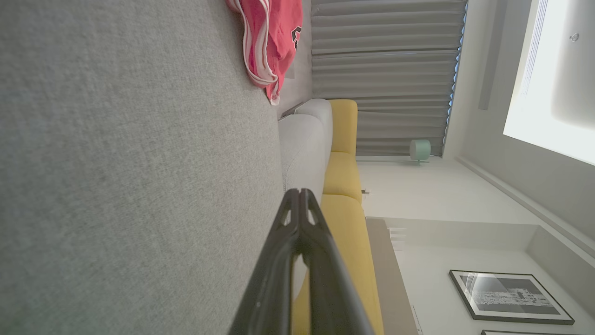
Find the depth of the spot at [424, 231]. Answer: Approximately 2.00 metres
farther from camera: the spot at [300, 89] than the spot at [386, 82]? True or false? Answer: False
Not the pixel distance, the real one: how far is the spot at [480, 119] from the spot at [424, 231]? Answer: Approximately 2.16 metres
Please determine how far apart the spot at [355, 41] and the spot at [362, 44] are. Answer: Approximately 0.10 metres
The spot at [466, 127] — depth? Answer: Approximately 3.36 metres
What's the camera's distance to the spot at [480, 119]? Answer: Approximately 3.05 metres
